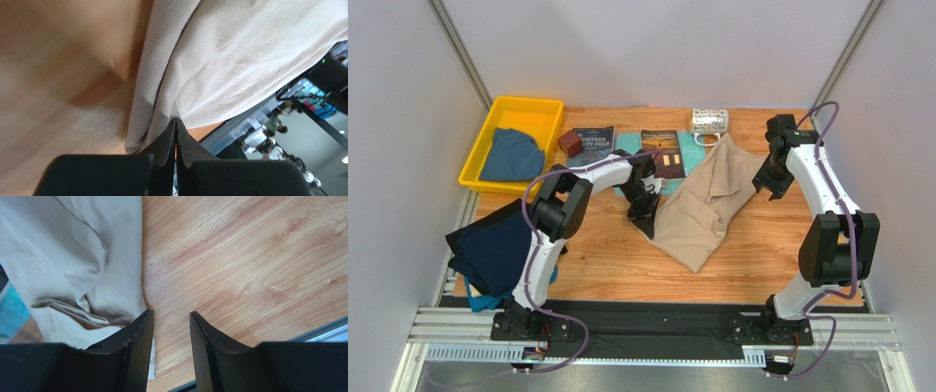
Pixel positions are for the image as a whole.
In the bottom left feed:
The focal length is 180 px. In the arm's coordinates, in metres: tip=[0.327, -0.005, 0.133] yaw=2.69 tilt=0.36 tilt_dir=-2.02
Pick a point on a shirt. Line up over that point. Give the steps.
Shirt: pixel (69, 265)
Where the gripper would land: (172, 263)
Error right in the image ≈ -0.137 m
Error up in the image ≈ 0.006 m
Image right, in the arm's axes = (cos(yaw), sin(yaw)) = (cos(2.69), sin(2.69)) = (-0.900, 0.436)
Image up, in the arm's axes = (-sin(yaw), cos(yaw)) = (-0.436, -0.900)
Move = error right · image right + error up · image up = -0.137 · (-0.900, 0.436) + 0.006 · (-0.436, -0.900) = (0.121, -0.065) m
Target = tip + move = (0.327, -0.005) + (0.121, -0.065) = (0.448, -0.070) m
Length of the move = √(0.121² + (-0.065)²) = 0.137 m
Lined up already (within 0.02 m)? 0.137 ≥ 0.02, so no
